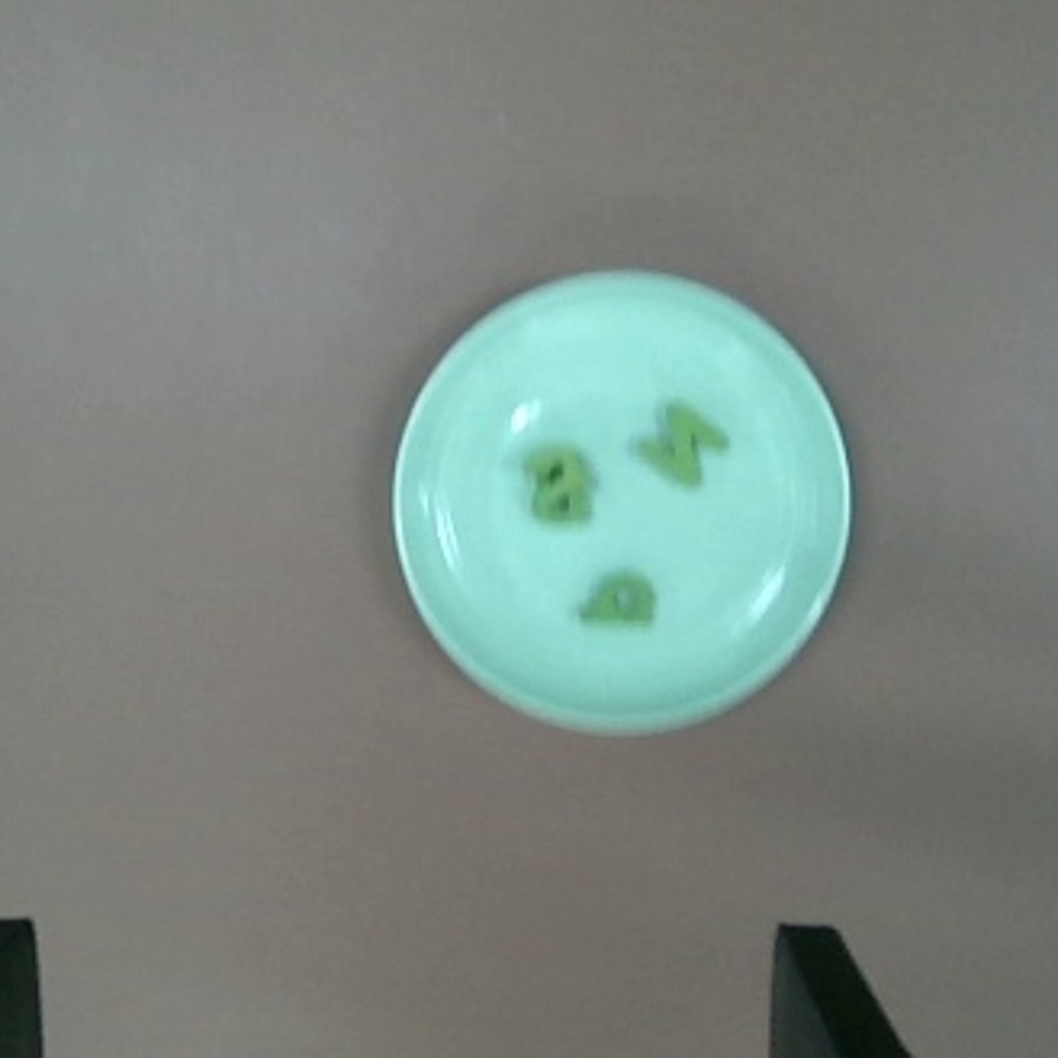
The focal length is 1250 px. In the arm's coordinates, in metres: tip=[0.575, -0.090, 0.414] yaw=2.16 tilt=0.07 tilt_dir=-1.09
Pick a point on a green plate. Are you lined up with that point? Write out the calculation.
Green plate: at (464, 593)
Where the gripper would land: (522, 587)
Error right in the picture: about -0.026 m
Error up in the picture: about -0.002 m
Picture right, in the arm's axes = (cos(yaw), sin(yaw)) = (cos(2.16), sin(2.16)) = (-0.556, 0.831)
Picture up, in the arm's axes = (-sin(yaw), cos(yaw)) = (-0.831, -0.556)
Move = error right * picture right + error up * picture up = -0.026 * (-0.556, 0.831) + (-0.002) * (-0.831, -0.556) = (0.016, -0.020) m
New position = tip + move = (0.575, -0.090) + (0.016, -0.020) = (0.591, -0.110) m
Length of the move = sqrt(0.016^2 + (-0.020)^2) = 0.026 m
Lined up (within 0.02 m)? 0.026 >= 0.02, so no
